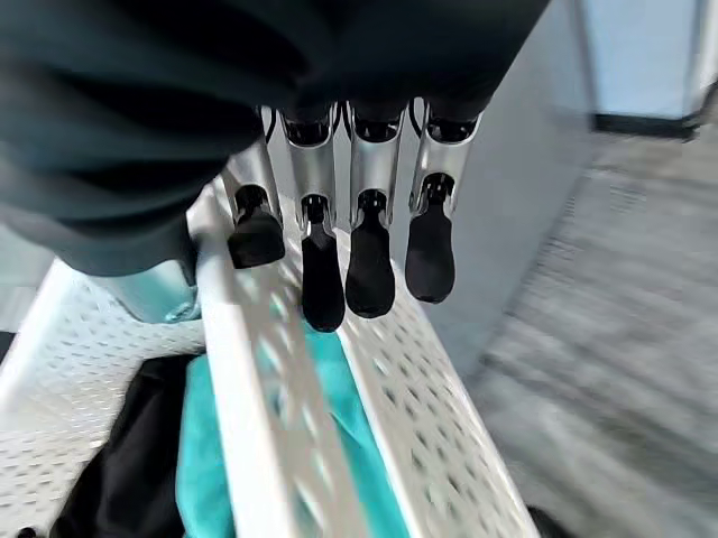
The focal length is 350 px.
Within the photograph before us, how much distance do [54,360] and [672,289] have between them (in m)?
0.675

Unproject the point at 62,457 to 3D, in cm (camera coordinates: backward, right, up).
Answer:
(-21.9, -17.3, -10.7)

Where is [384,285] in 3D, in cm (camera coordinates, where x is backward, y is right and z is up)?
(-11.5, 1.4, 0.0)

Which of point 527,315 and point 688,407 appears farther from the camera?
point 527,315

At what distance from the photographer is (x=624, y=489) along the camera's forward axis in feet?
1.521

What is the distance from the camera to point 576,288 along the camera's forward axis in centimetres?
56.1

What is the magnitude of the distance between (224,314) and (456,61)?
0.077 metres

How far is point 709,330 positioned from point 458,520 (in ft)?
1.787

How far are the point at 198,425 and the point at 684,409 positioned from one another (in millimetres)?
591

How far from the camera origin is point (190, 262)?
0.301 ft

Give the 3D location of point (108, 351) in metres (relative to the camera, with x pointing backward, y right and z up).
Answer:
(-0.179, -0.117, -0.033)

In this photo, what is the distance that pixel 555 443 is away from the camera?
0.525m

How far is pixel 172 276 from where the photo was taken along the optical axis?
0.089m

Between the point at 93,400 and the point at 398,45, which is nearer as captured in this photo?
the point at 398,45

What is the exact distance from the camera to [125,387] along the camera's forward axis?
0.196 meters

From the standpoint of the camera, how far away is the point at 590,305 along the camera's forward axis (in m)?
0.543

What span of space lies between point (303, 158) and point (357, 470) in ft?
0.346

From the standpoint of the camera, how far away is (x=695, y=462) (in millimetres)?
429

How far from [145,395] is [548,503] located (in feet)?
1.888

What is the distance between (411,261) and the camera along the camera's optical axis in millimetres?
113

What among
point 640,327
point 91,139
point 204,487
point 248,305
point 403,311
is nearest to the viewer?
point 91,139

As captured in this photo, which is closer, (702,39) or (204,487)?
(204,487)

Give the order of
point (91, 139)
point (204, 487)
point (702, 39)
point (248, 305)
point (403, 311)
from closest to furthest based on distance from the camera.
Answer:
point (91, 139), point (248, 305), point (204, 487), point (403, 311), point (702, 39)
